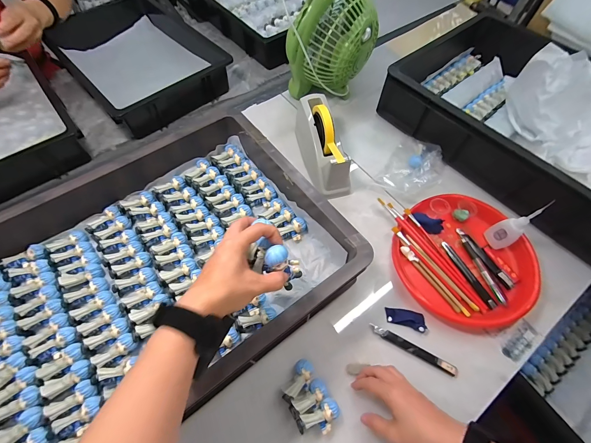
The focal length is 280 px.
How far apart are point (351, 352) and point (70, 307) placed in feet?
1.47

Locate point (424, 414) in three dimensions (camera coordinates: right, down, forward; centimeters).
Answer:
(15.5, 23.3, 33.9)

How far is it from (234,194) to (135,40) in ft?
2.21

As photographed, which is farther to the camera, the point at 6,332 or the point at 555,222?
the point at 555,222

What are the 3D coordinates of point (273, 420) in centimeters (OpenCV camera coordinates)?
(-3.1, 28.5, 40.4)

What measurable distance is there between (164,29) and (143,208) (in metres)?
0.65

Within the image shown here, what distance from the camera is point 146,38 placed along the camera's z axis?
843mm

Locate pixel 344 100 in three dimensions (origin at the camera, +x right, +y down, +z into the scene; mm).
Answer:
(133, -324, 754)

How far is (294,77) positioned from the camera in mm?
683

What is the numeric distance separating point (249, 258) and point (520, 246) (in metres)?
0.50

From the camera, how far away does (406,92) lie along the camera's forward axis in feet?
2.03

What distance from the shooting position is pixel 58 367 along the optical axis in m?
0.38

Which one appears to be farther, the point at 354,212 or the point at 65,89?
the point at 65,89

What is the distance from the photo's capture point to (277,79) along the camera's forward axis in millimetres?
794

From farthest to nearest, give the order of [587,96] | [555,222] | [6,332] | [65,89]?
[65,89] > [587,96] > [555,222] > [6,332]

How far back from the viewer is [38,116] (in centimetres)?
65.9

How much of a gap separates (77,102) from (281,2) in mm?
667

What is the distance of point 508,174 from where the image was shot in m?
0.54

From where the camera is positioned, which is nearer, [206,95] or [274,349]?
[274,349]

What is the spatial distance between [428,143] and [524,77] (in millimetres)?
235

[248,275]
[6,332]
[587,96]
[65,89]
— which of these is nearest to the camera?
[248,275]

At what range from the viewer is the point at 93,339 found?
1.320 ft

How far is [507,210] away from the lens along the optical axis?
23.19 inches
